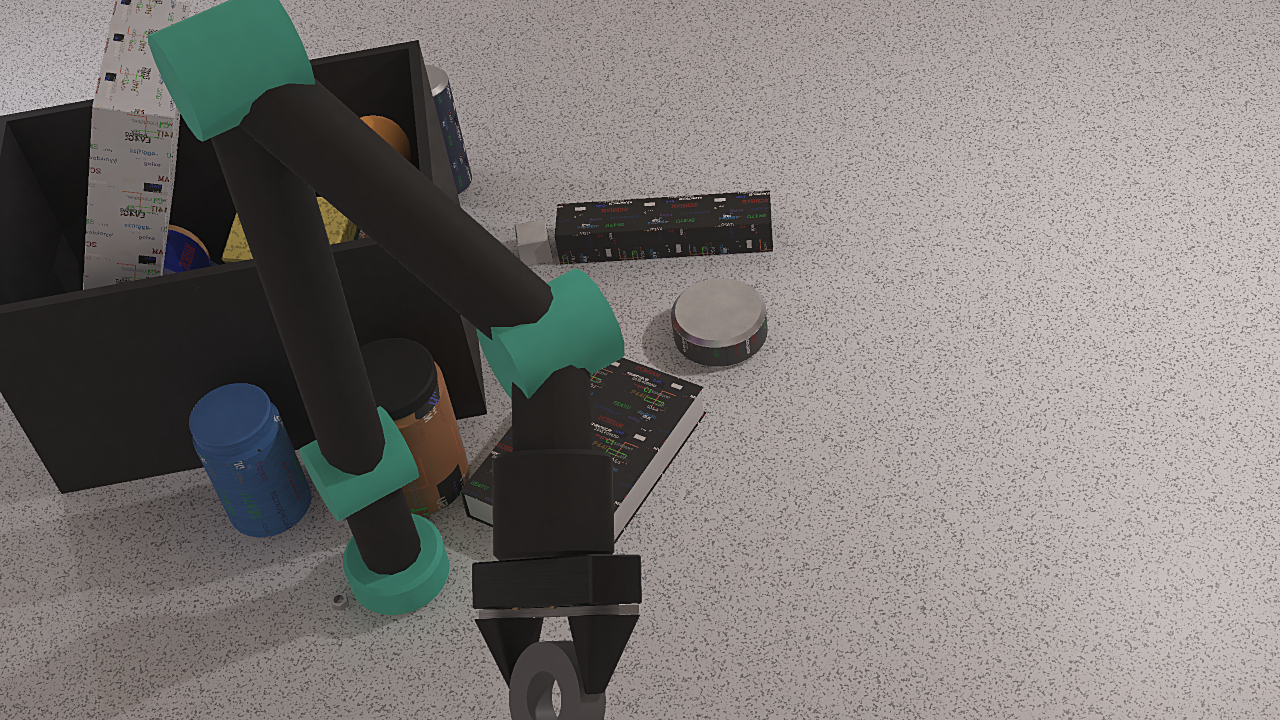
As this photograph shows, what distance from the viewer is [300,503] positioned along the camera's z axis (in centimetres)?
136.7

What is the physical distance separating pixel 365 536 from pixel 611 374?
273 mm

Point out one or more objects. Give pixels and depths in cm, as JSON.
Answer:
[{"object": "block", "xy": [533, 242], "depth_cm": 154.2}, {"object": "can", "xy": [719, 322], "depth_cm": 143.7}]

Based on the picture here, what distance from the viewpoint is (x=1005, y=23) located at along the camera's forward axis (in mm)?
1738

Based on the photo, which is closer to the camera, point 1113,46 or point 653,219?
point 653,219

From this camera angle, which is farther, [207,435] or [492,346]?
[207,435]

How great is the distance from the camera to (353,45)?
183.8 cm

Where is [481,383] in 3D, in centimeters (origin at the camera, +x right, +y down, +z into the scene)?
(-14.0, 2.1, 144.0)

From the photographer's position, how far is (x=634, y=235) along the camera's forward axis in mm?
1529

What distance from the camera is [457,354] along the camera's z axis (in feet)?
4.531

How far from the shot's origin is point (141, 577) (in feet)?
4.460

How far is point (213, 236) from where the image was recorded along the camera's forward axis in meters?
1.571

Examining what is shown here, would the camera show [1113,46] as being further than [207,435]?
Yes

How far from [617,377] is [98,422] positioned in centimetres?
44.0

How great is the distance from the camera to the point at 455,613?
4.268 feet

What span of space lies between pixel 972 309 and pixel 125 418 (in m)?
0.745

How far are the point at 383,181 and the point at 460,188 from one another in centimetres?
73.4

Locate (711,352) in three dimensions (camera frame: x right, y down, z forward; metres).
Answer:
(0.063, -0.007, 1.430)
